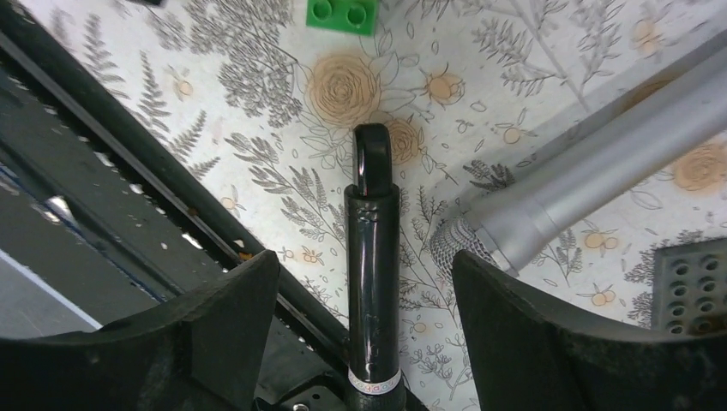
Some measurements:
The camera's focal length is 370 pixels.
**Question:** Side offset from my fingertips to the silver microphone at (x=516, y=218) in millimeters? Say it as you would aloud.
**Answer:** Right by seventy-eight millimetres.

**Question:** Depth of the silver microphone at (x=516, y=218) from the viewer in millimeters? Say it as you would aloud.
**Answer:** One hundred ninety millimetres.

